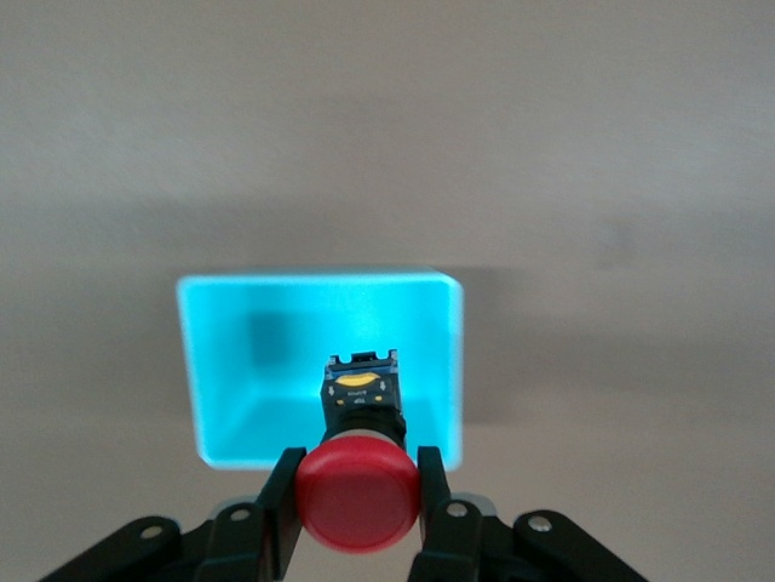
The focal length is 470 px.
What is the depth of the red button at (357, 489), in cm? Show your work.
Real size ≈ 3.6 cm
Endpoints: (357, 437), (357, 553)
Apparent size = 553 - 437 = 116 px
Distance = focal length × real size / apparent size = 470 × 3.6 / 116 = 14.6 cm
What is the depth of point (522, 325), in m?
0.308
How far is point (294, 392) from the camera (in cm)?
32.5
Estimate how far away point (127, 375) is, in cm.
32.9
